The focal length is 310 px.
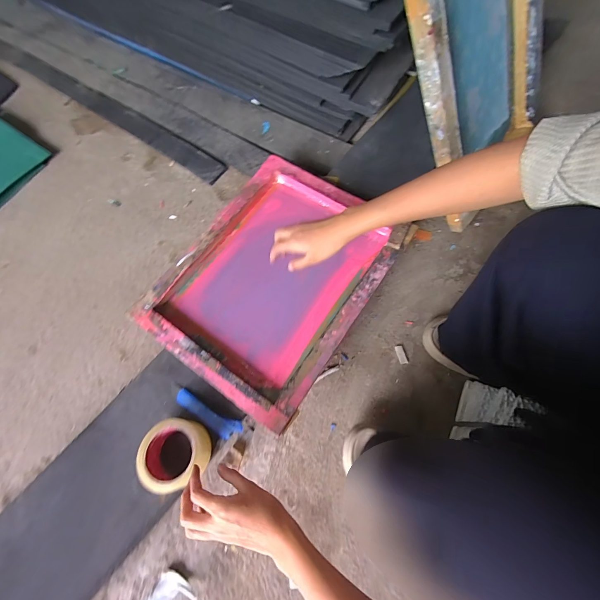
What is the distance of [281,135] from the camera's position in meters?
0.81

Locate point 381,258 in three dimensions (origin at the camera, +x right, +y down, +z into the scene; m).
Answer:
(0.155, -0.078, 0.584)

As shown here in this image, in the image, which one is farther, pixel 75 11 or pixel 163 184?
pixel 75 11

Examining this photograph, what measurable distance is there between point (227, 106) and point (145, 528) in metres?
0.97

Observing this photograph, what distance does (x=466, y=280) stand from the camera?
66.0 centimetres

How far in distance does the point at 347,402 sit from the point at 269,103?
803 millimetres

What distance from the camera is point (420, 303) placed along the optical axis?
2.136 ft

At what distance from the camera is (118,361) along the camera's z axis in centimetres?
63.2

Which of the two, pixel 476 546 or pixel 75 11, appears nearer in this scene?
pixel 476 546

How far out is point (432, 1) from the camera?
0.41 m

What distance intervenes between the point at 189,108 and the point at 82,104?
0.33 m

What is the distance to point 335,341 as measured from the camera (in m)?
0.54

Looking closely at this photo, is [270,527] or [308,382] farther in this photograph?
[308,382]

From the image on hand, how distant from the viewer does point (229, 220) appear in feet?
2.14

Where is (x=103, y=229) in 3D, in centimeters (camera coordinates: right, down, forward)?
(-47.9, -17.3, 74.8)

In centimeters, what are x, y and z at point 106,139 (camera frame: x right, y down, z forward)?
(-53.9, -44.7, 85.4)

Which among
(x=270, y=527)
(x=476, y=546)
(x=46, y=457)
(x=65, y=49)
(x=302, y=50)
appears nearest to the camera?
(x=270, y=527)

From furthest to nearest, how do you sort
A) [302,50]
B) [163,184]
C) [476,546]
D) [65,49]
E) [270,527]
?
[65,49], [163,184], [302,50], [476,546], [270,527]

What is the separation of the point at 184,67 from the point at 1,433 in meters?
1.05

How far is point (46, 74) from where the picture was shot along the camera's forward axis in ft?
3.16

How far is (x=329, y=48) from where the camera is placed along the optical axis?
2.117 feet

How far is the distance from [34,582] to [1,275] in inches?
24.36

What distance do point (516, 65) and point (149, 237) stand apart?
0.93 m
